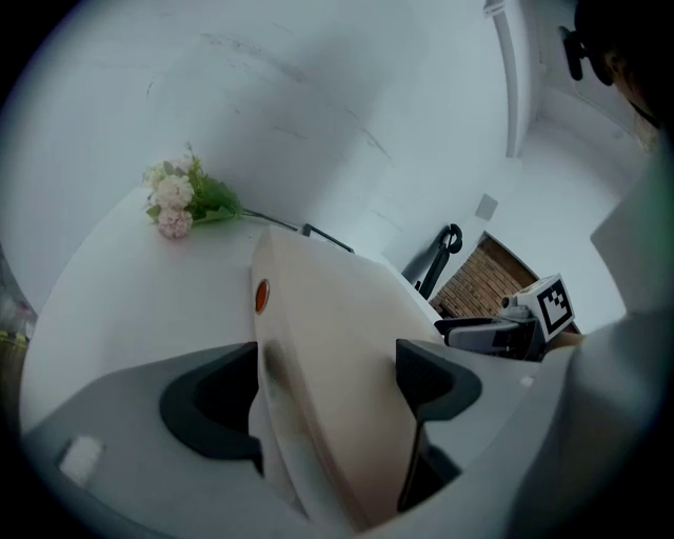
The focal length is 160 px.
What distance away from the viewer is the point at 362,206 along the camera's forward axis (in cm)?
47.3

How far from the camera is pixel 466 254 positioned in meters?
1.271

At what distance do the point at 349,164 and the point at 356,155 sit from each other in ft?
0.100

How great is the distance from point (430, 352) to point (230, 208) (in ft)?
0.977

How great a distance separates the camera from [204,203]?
7.36 inches

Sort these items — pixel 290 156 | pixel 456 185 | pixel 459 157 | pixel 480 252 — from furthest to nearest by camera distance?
1. pixel 480 252
2. pixel 456 185
3. pixel 459 157
4. pixel 290 156

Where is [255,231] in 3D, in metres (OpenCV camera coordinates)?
(-0.145, -0.065, 0.269)

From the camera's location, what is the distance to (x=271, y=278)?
11.0 cm

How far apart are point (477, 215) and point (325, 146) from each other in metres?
1.606

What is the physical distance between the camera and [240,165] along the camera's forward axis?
0.803 feet

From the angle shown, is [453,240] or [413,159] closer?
[413,159]

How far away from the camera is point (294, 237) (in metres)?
0.147

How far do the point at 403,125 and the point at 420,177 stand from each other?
22.4 centimetres

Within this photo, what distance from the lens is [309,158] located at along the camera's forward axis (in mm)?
302

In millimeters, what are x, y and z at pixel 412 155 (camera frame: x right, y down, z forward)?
(249, -357, 417)

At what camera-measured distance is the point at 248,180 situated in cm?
27.1

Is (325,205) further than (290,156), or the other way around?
(325,205)
